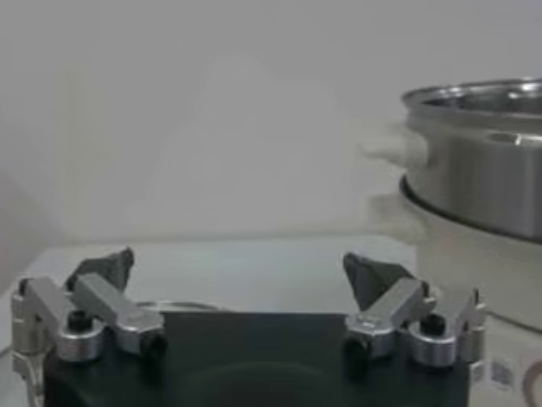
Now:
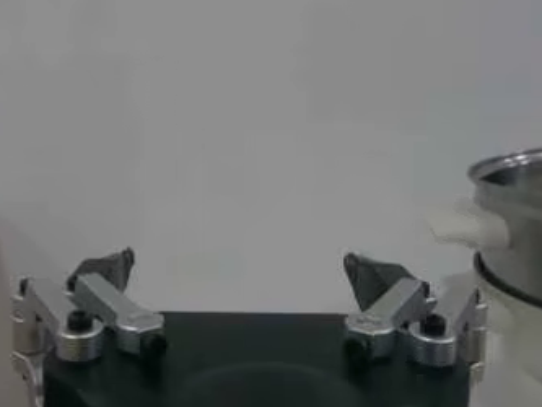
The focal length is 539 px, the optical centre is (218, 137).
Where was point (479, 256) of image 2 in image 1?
[404, 178]
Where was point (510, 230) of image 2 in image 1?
[430, 148]
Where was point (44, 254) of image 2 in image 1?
out of view
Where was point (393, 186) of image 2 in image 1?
[342, 117]
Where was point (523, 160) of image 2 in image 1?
[457, 92]
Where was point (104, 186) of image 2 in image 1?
[57, 99]
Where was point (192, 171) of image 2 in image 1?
[146, 90]
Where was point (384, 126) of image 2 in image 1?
[340, 57]
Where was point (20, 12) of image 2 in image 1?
out of view
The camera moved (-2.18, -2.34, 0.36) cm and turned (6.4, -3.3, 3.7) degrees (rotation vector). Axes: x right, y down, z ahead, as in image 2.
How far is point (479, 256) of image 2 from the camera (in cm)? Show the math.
In image 1: (404, 178)
Lens distortion: small
With the camera's turn undone = (404, 178) rotated by (-6.4, 3.3, -3.7) degrees = (447, 227)
Disparity in x = 447 - 479 = -32 px
Pixels from centre = 447 - 218 = 229 px
Depth = (focal length * move right - pixels from centre * move ahead) / disparity = (539 * (-2.18) - 229 * 0.36) / (-32) = (-1175.02 - 82.44) / (-32) = -1257.46 / (-32) = 39.3 cm
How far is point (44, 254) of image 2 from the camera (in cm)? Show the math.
In image 1: out of view, so can't triangulate
Estimated depth: about 77.6 cm
